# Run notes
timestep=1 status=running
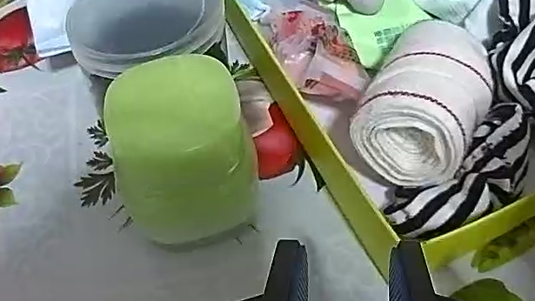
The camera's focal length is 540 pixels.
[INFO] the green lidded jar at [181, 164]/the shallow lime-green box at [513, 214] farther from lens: the shallow lime-green box
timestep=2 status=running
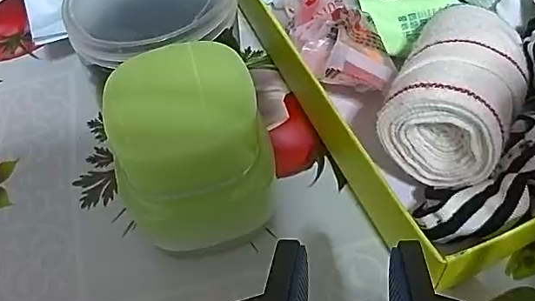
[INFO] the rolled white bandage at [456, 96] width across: 4.3 centimetres
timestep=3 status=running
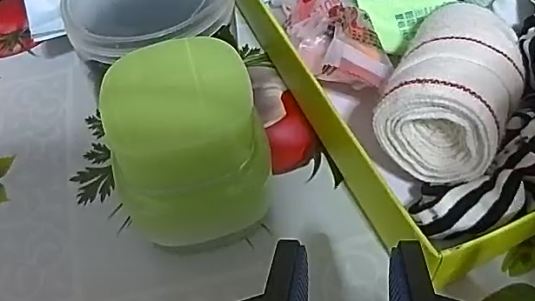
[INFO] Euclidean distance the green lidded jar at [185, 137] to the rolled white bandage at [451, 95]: 8.4 centimetres
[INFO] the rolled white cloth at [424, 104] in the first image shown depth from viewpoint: 19.0 centimetres
